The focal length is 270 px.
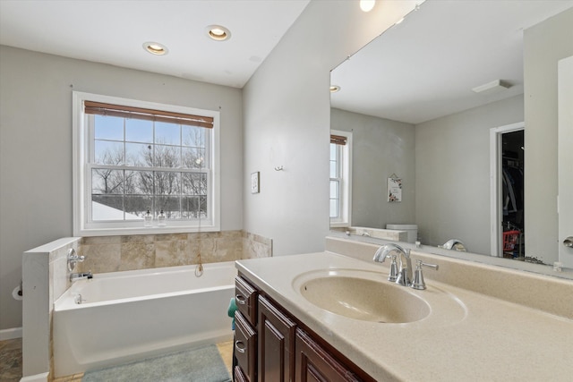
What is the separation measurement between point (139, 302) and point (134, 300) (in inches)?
1.6

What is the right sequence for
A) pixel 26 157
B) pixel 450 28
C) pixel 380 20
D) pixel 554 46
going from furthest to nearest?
pixel 26 157
pixel 380 20
pixel 450 28
pixel 554 46

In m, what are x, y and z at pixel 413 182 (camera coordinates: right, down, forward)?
(0.58, -0.04, 1.25)

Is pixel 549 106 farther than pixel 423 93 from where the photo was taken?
No

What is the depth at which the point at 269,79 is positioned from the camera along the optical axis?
2537mm

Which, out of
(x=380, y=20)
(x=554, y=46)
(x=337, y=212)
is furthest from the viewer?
(x=337, y=212)

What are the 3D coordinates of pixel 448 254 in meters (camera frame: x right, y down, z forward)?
(0.62, 0.24, 1.05)

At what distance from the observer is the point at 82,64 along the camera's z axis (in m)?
2.65

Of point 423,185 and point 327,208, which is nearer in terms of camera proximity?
point 423,185

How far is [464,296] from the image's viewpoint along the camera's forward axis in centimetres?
88

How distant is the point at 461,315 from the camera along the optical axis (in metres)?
0.75

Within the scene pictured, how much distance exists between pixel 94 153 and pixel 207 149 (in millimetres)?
1117

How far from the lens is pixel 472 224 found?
101 cm

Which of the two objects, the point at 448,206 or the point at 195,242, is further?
the point at 195,242

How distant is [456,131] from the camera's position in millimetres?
1068

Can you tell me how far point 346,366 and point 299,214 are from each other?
1.39 m

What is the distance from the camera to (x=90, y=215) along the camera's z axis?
2.74 metres

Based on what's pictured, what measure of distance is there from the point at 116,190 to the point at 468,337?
314 centimetres

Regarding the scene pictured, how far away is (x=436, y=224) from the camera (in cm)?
113

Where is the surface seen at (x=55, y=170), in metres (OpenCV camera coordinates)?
(-2.13, -0.19, 2.53)

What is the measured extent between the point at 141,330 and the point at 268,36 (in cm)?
252

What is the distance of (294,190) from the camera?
2.08m

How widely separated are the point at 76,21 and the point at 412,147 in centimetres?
258
